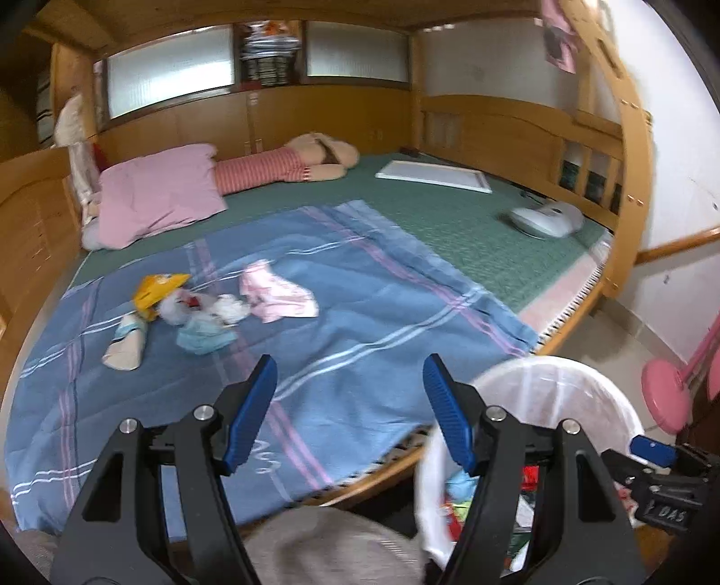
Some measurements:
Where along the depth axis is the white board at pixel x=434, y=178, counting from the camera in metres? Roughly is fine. approx. 1.12 m
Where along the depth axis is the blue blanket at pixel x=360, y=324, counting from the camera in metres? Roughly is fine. approx. 0.41 m
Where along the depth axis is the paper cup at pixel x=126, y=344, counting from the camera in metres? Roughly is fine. approx. 0.32 m
